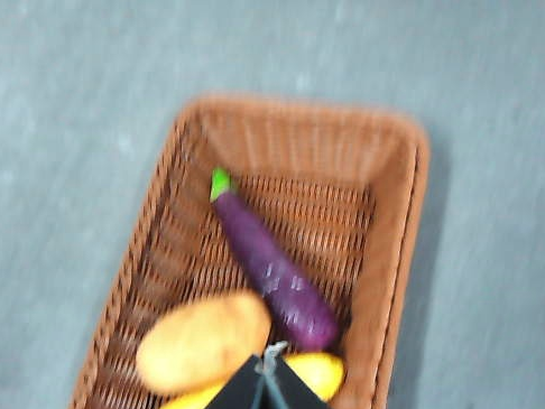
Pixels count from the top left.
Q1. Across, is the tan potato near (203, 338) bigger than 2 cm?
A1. Yes.

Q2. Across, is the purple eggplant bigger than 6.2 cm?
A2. No.

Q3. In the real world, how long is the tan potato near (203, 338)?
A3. About 8.9 cm.

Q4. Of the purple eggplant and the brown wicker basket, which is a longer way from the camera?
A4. The brown wicker basket.

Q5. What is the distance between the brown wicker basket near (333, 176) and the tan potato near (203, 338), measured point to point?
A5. About 18.0 cm.

